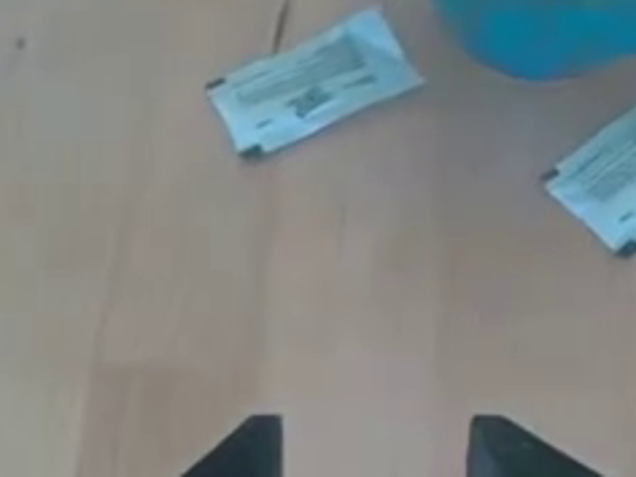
**Question:** How far does the camera sit from point <187, 141>? In centimeters, please.
**Answer:** 27.5

**Question:** Give me the depth of point <351, 184>. In centimeters, please.
**Answer:** 26.4

**Question:** distance camera point <41, 101>
In centimeters, please.
**Answer:** 28.7

**Question:** Need depth of point <464, 57> from the camera. In centimeters, please.
**Answer:** 28.6

